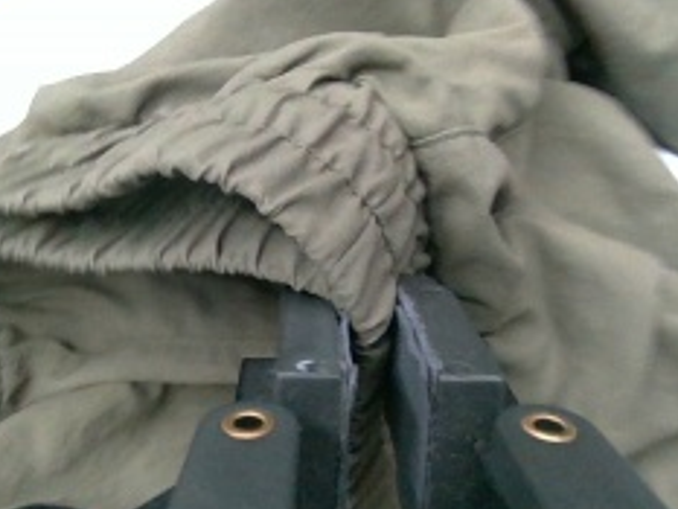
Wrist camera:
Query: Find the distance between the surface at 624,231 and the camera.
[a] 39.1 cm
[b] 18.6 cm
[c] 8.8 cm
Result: b
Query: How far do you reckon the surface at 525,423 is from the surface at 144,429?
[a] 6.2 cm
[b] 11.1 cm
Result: b
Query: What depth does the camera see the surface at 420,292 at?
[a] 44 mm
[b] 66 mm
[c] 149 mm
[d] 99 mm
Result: d
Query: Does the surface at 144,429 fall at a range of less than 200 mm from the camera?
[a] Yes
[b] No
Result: a
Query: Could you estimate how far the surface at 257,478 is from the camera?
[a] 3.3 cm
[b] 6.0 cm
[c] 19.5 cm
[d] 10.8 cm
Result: b
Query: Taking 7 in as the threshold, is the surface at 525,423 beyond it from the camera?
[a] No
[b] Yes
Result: a
